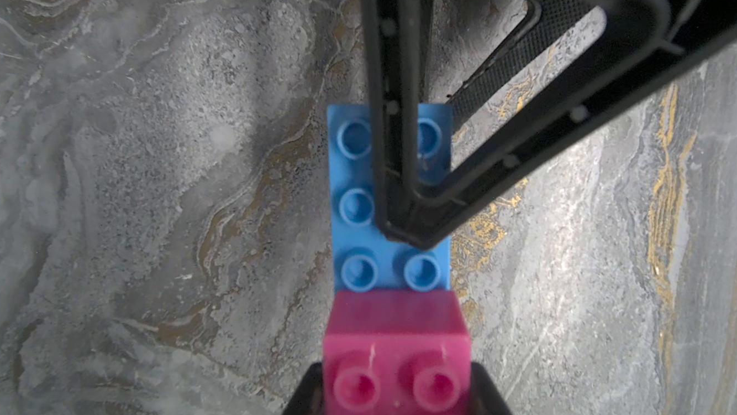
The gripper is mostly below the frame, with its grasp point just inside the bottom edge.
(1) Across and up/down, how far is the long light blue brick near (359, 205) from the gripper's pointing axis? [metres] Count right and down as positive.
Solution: -0.010, -0.040
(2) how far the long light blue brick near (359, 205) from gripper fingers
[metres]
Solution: 0.045
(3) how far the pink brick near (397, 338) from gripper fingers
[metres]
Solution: 0.027
